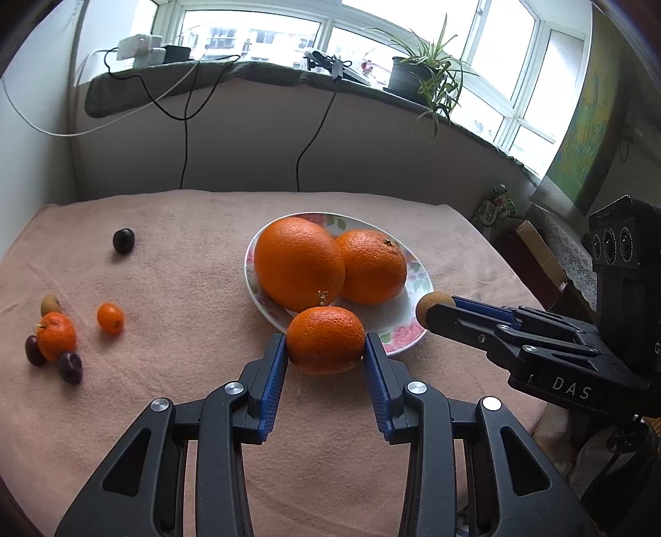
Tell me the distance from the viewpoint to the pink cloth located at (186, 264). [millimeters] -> Roughly 222 mm.
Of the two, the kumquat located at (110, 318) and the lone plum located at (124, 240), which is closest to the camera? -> The kumquat.
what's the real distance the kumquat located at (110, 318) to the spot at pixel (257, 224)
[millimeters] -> About 196 mm apart.
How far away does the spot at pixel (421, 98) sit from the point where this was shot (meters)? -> I'd say 0.475 m.
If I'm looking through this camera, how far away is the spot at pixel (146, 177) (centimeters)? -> Around 37.3 cm.
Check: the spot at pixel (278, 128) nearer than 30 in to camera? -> yes
